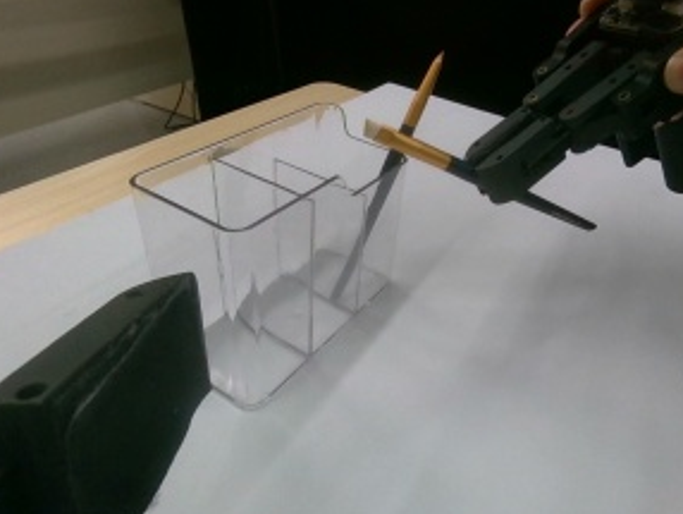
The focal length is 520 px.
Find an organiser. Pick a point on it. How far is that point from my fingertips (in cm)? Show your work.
Where the fingertips would meet: at (443, 287), depth ≈ 11.2 cm
Organiser: at (223, 199), depth ≈ 24.3 cm
Forward = object depth - fingertip depth = 24.3 - 11.2 = 13.1 cm
Right of the fingertips ≈ -9.1 cm
Down from the fingertips ≈ -3.4 cm
Straight-line distance = sqrt(forward^2 + right^2 + down^2) = sqrt(13.1^2 + (-9.1)^2 + (-3.4)^2) = 16.3 cm
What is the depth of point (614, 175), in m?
0.494
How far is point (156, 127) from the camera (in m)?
1.759
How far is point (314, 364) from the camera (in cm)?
26.7
